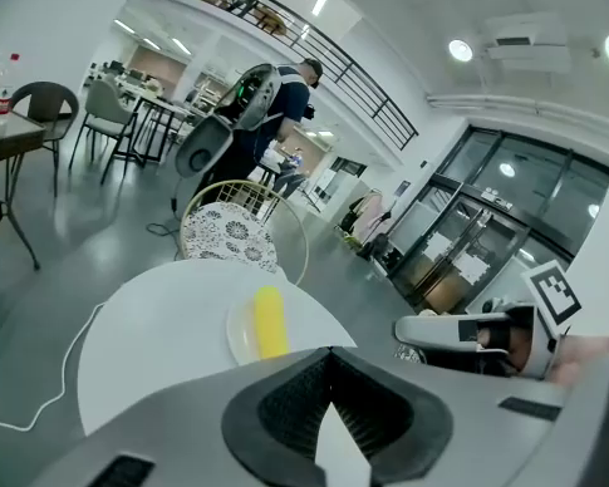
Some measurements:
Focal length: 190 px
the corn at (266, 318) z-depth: 12 in
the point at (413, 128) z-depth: 170 in
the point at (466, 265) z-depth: 106 in
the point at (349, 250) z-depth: 159 in
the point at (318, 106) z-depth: 159 in
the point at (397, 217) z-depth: 168 in
